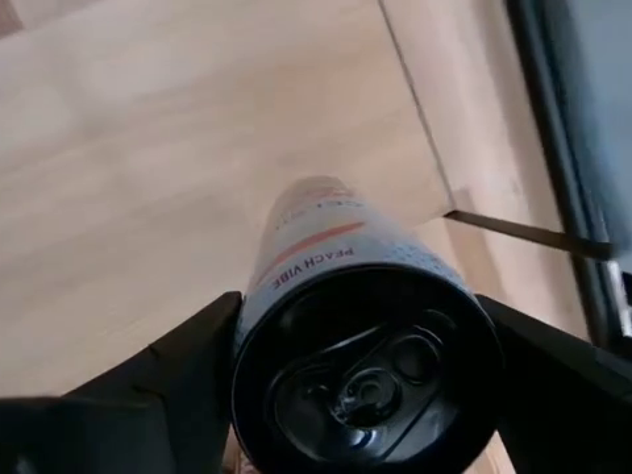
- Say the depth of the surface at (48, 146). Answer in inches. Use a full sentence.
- The camera is separated from the surface at (48, 146) by 9.7 in.
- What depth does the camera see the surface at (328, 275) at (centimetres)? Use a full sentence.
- The estimated depth of the surface at (328, 275) from the camera is 7.9 cm.
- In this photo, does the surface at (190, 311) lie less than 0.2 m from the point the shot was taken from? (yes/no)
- no
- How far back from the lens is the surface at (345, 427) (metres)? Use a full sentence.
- The camera sees the surface at (345, 427) at a depth of 0.082 m.
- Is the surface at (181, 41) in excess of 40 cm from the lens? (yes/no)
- no
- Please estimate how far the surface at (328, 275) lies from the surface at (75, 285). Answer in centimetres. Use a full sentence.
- The segment joining the surface at (328, 275) and the surface at (75, 285) has a length of 23.7 cm.
